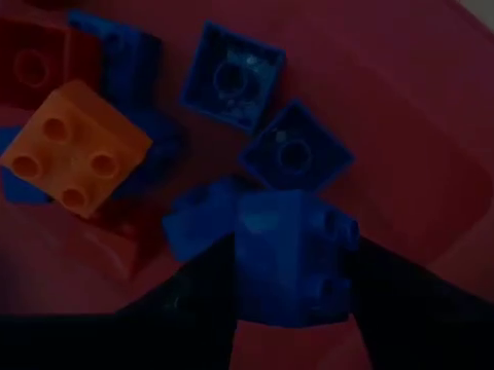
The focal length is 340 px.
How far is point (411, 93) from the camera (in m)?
0.139
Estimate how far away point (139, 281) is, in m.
0.173
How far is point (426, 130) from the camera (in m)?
0.141
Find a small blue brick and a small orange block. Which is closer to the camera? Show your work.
Small blue brick: at (237, 63), depth ≈ 12.5 cm
Small orange block: at (77, 149), depth ≈ 10.4 cm
Comparison: 10.4 < 12.5
Closer to the camera: small orange block
